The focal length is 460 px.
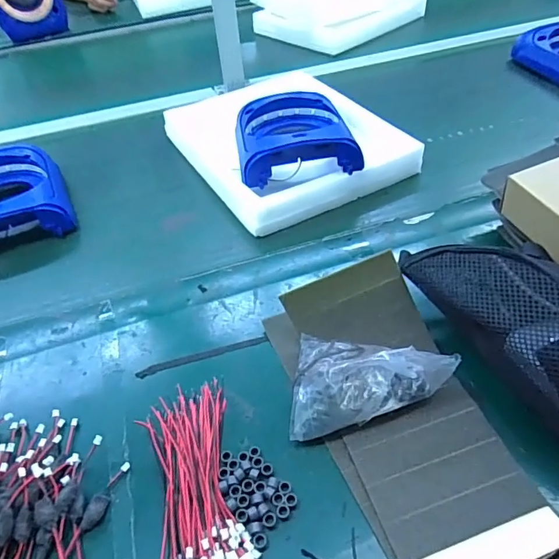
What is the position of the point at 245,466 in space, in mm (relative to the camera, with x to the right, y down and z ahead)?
(-29, 157, 390)

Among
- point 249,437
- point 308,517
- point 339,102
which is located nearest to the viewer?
point 308,517

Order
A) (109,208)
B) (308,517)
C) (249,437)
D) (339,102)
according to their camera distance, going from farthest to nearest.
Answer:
(339,102)
(109,208)
(249,437)
(308,517)

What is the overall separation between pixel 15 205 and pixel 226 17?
485 mm

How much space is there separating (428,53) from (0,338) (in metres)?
0.98

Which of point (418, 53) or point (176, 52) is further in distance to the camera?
point (176, 52)

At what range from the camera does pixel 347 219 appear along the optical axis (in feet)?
2.10

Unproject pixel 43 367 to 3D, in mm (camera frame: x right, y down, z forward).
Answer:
(-247, 92, 486)

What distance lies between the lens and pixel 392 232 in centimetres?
59.7

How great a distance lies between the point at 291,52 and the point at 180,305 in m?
0.81

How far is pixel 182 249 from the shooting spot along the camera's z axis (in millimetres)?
609

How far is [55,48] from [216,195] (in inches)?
31.29

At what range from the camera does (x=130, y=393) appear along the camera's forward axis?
1.508 feet

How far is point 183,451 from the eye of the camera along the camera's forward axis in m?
0.40

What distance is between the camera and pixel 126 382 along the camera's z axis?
470mm

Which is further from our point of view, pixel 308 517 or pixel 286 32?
pixel 286 32

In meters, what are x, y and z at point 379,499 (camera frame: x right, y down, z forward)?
(0.078, 0.172, 0.363)

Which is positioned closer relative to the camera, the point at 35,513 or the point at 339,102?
the point at 35,513

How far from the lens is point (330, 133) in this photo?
0.64m

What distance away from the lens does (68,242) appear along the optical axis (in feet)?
2.15

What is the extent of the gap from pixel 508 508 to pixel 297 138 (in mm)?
484

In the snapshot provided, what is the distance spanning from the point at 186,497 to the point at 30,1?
121.7cm

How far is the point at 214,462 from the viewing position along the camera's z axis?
0.39 m
